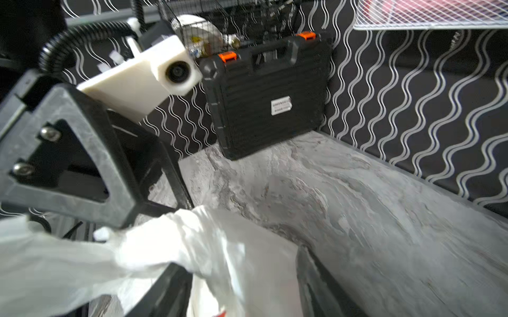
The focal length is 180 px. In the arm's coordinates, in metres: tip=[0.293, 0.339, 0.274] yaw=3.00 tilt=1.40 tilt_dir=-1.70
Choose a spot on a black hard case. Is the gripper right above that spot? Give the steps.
Black hard case: pixel (242, 85)
Spot straight below the gripper: below the picture
Gap right in the picture ≈ -0.016 m
Gap up in the picture ≈ 0.414 m
Picture right, in the arm's axes = (cos(yaw), sin(yaw)) = (cos(3.00), sin(3.00)) = (-0.990, 0.141)
Picture up, in the arm's axes = (-sin(yaw), cos(yaw)) = (-0.141, -0.990)
Move = gap right * picture right + gap up * picture up = -0.016 * (-0.990, 0.141) + 0.414 * (-0.141, -0.990) = (-0.043, -0.412) m
New position = tip + move = (0.293, 0.339) + (-0.043, -0.412) = (0.250, -0.073) m
Length of the move = sqrt((-0.043)^2 + (-0.412)^2) = 0.414 m
Lined up (within 0.02 m)? 0.414 >= 0.02, so no
